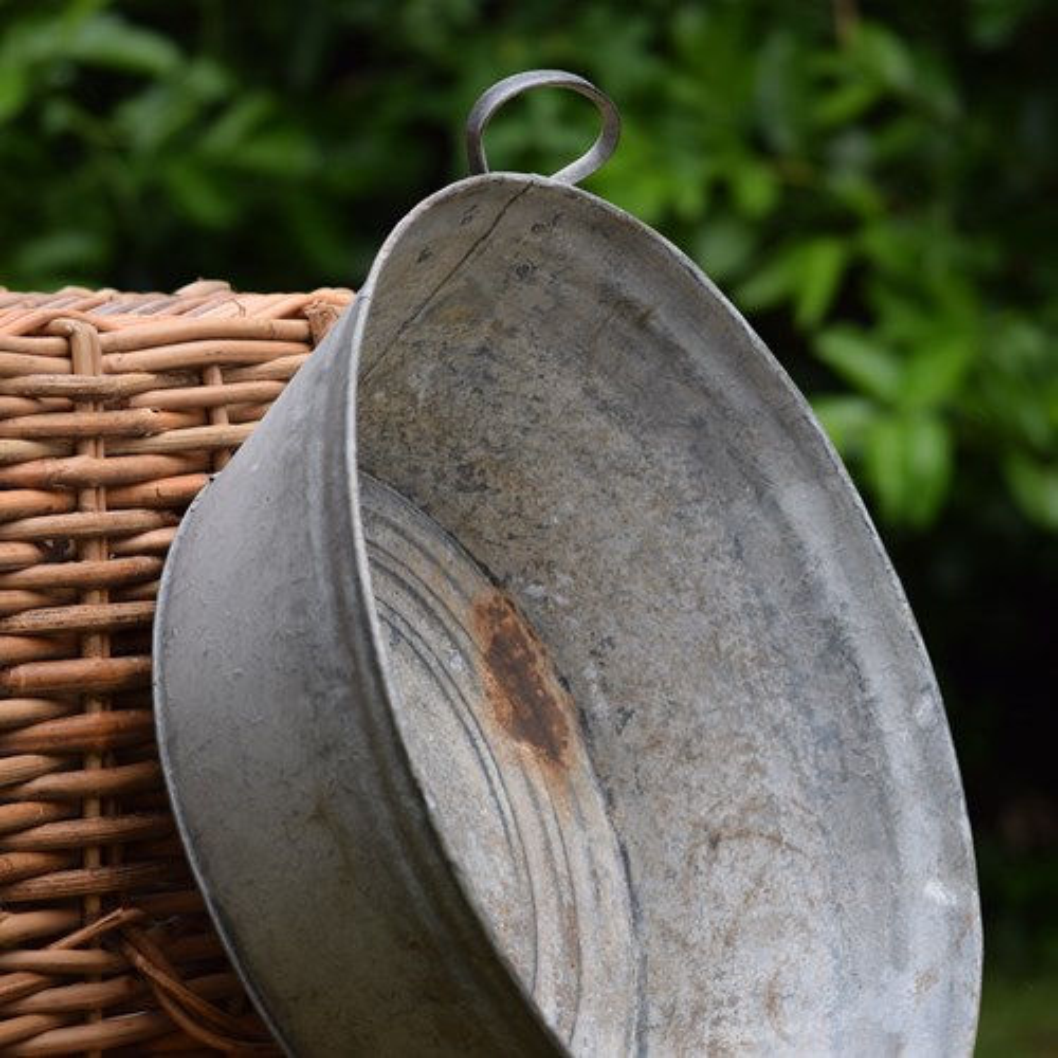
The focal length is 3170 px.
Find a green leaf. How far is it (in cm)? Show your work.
Position in the image: (908, 466)
Edges: (908, 415), (910, 525)
Span in the image = √((910 − 908)² + (525 − 415)²) = 110 px
True span ≈ 7.2 cm
Depth = focal length × true span ÷ span in the image = 3170 × 7.2 ÷ 110 = 207.5 cm
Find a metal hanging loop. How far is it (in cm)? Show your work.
Position in the image: (544, 83)
Edges: (470, 113), (618, 128)
Span in the image = √((618 − 470)² + (128 − 113)²) = 149 px
True span ≈ 6.4 cm
Depth = focal length × true span ÷ span in the image = 3170 × 6.4 ÷ 149 = 136.2 cm
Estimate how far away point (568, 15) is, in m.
2.19
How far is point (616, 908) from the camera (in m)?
1.49
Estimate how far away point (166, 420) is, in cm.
134.3
